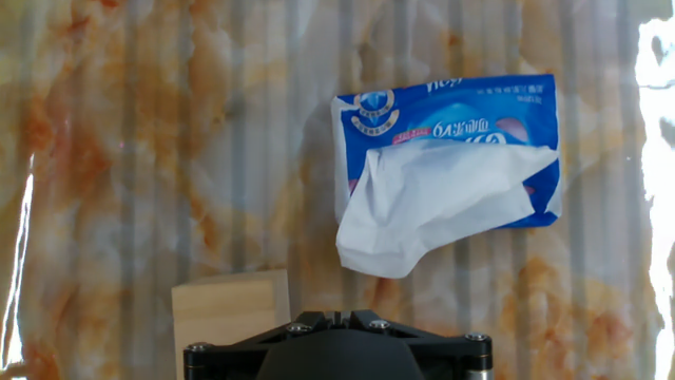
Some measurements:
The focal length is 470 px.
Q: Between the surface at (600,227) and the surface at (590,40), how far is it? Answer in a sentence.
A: It's about 134 millimetres.
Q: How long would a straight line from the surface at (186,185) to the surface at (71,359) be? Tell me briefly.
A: Around 149 millimetres, point to point.
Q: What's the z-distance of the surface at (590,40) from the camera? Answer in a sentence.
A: I'd say 345 millimetres.
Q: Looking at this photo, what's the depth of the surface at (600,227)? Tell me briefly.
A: 336 millimetres or so.
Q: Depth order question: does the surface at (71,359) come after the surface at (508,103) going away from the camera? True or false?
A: true
